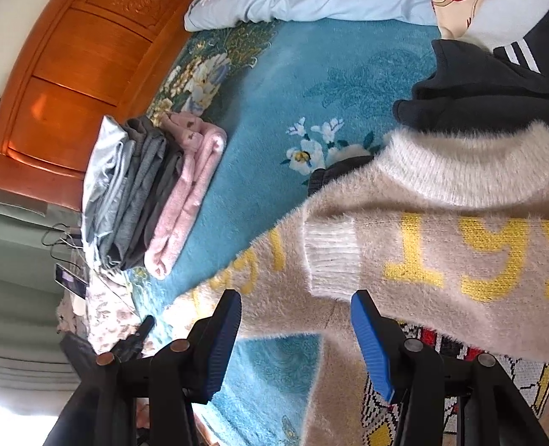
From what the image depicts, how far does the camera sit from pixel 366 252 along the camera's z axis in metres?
0.20

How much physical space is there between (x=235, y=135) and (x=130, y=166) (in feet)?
0.62

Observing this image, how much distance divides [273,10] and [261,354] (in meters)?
0.61

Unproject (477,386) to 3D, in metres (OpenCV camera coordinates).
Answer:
(0.055, 0.045, 0.044)

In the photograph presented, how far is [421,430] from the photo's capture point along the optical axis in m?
0.04

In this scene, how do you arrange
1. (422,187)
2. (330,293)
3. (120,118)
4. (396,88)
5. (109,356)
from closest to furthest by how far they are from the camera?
(109,356) → (422,187) → (330,293) → (396,88) → (120,118)

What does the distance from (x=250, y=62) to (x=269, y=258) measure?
0.41 metres

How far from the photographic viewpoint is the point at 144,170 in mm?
390

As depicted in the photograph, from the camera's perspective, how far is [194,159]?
1.447 ft

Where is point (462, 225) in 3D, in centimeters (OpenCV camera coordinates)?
(12.8, 0.1, 14.5)

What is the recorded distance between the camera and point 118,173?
375mm

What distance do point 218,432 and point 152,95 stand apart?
1.02 meters

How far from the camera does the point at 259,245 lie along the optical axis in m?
0.32

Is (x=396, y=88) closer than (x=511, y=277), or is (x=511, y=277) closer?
(x=511, y=277)

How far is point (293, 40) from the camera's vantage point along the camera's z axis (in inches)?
15.80

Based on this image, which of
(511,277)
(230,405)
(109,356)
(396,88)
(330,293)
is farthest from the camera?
(230,405)

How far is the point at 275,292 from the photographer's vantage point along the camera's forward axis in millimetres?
283

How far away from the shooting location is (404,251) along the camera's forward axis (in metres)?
0.18

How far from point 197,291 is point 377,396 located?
1.033ft

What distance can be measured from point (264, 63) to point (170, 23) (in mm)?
593

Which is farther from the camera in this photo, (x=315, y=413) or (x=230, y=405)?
(x=230, y=405)

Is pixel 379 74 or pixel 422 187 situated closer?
pixel 422 187

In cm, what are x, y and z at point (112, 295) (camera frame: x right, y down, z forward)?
(-51.7, 22.1, 68.9)
